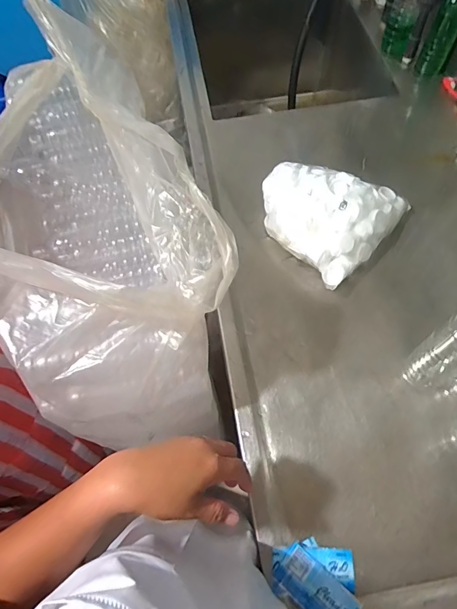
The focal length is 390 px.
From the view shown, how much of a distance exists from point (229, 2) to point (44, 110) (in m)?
0.801

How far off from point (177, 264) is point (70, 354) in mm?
179

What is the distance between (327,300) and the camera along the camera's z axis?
65.9 cm

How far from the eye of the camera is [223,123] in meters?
0.849

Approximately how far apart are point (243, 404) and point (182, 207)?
0.294 metres

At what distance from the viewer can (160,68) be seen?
1319 millimetres

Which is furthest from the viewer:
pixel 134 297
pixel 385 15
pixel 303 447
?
pixel 385 15

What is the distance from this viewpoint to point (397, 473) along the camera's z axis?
0.530 meters

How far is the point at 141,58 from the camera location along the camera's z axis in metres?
1.258

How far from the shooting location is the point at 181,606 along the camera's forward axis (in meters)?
0.278

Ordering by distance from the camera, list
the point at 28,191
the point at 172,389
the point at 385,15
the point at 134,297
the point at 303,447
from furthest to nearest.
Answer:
the point at 385,15 → the point at 28,191 → the point at 303,447 → the point at 172,389 → the point at 134,297

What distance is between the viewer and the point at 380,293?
2.089 feet

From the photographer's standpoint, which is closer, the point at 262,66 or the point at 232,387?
the point at 232,387

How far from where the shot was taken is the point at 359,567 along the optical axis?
47.7cm

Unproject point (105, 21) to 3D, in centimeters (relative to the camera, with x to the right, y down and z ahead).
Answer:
(-38.5, -88.8, 123.0)

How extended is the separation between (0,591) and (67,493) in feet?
0.310

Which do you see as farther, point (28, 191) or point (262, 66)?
point (262, 66)

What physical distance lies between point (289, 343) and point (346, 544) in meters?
0.280

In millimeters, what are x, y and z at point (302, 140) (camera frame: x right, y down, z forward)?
(168, -372, 886)

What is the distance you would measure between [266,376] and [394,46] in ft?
2.847

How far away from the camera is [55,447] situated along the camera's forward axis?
87.4cm

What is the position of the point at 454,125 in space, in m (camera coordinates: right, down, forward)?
(0.481, -0.381, 0.832)

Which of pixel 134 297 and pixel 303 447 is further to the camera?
pixel 303 447
